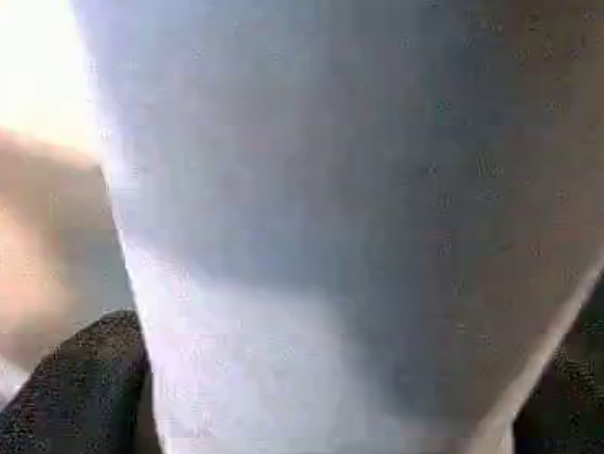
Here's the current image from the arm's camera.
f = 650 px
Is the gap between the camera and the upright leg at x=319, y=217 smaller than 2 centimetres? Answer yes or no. no
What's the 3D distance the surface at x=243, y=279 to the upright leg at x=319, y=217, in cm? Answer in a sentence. The estimated distance from the upright leg at x=319, y=217 to the surface at x=243, y=279 is 0.9 centimetres.
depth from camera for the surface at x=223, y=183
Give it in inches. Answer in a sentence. In this image, the depth of the surface at x=223, y=183 is roughly 1.8 inches.
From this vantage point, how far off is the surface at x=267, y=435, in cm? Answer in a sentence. Looking through the camera, the surface at x=267, y=435 is about 6.0 centimetres away.
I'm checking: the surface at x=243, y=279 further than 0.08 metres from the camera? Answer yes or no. no
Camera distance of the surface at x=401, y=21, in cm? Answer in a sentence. The surface at x=401, y=21 appears at a camera distance of 3.6 centimetres.
